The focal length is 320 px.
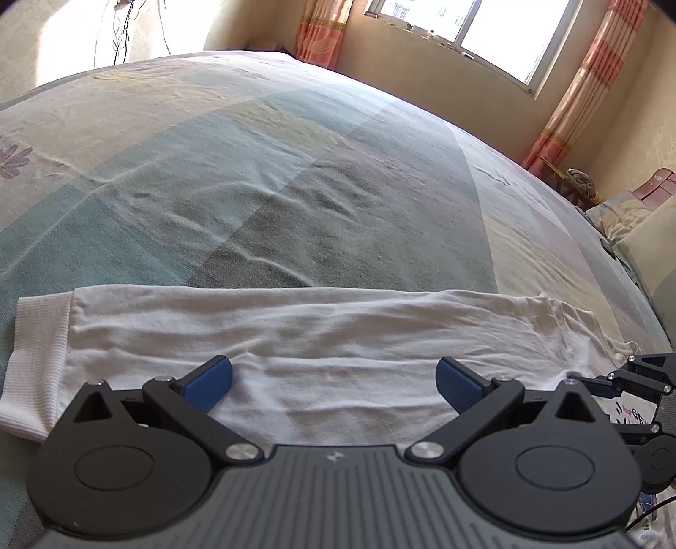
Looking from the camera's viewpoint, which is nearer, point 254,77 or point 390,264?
point 390,264

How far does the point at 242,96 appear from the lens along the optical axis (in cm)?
45.9

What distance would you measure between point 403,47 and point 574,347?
2.328 m

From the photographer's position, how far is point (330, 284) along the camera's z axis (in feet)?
0.729

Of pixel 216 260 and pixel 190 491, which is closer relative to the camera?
pixel 190 491

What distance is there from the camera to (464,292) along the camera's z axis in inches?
9.95

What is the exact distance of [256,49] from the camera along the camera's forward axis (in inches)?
69.78

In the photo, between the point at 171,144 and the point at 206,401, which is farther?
the point at 171,144

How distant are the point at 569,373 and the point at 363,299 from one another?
0.751 ft

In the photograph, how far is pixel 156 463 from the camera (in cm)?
4.9

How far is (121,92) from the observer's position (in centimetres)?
36.8

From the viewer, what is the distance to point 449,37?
5.534ft

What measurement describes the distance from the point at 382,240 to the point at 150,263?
193mm

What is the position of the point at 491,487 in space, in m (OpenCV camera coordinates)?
(0.029, 0.038, 0.045)

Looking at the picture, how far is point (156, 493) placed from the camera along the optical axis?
1.66 inches

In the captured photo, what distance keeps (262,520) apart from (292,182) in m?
0.299

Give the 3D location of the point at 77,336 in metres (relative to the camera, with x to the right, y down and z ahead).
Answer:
(-0.133, 0.027, 0.122)

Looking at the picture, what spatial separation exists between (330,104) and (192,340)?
58.7 cm

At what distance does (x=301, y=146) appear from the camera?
1.228 ft

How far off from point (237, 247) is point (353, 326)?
0.327 feet

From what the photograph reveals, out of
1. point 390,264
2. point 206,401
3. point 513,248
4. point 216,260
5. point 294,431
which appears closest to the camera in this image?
point 206,401

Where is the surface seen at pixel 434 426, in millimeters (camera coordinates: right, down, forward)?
(57, 81, 160)

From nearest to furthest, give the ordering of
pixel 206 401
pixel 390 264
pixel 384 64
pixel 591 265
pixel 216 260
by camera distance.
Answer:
pixel 206 401 < pixel 216 260 < pixel 390 264 < pixel 591 265 < pixel 384 64
